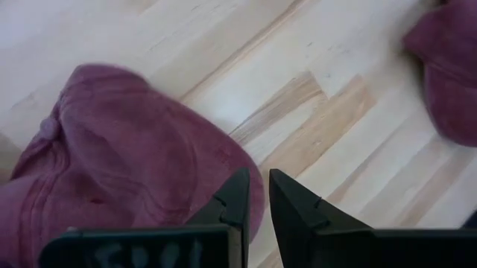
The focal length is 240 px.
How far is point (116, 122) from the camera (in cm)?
16.3
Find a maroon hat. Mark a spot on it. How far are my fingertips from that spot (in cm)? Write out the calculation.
Where the fingertips would meet: pixel (263, 178), depth ≈ 11.0 cm
Maroon hat: pixel (128, 161), depth ≈ 16.7 cm
Forward = object depth − fingertip depth = 16.7 − 11.0 = 5.7 cm
Right of the fingertips ≈ -8.8 cm
Down from the fingertips ≈ -0.2 cm
Total distance = √(forward² + right² + down²) = √(5.7² + (-8.8)² + (-0.2)²) = 10.5 cm
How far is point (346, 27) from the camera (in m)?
0.270
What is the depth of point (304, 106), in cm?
26.3
